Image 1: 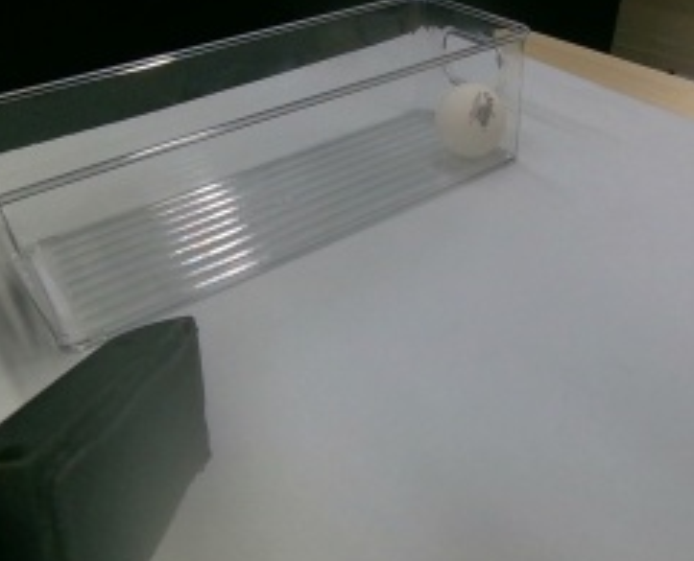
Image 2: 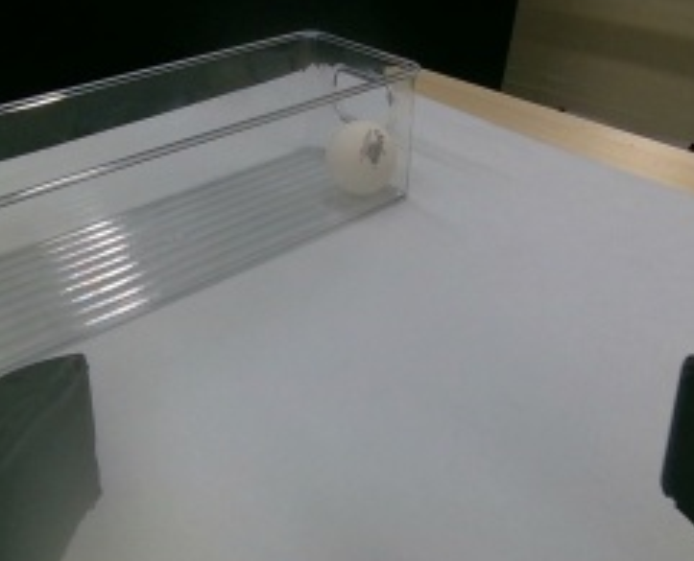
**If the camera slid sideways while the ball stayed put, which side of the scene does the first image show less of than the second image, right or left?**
right

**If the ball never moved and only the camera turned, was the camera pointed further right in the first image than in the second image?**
no

